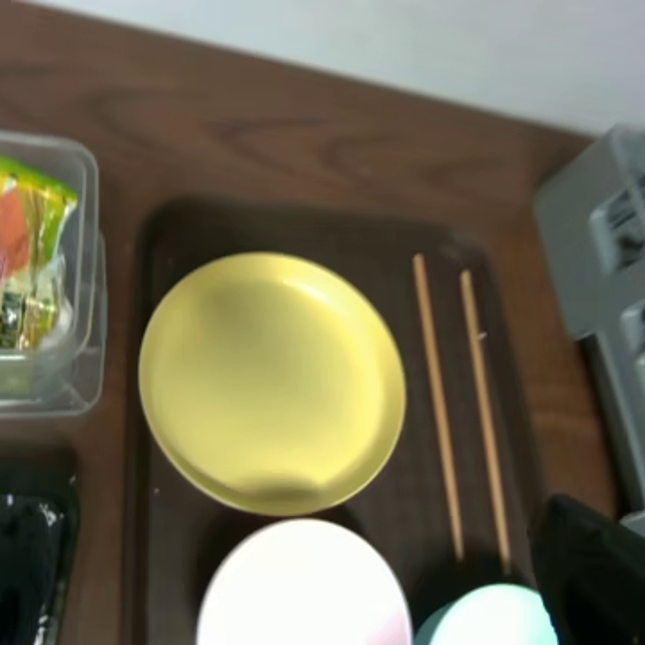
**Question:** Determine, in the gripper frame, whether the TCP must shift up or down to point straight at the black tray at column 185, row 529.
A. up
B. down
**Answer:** B. down

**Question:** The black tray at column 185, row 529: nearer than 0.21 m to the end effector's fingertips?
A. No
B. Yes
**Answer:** A. No

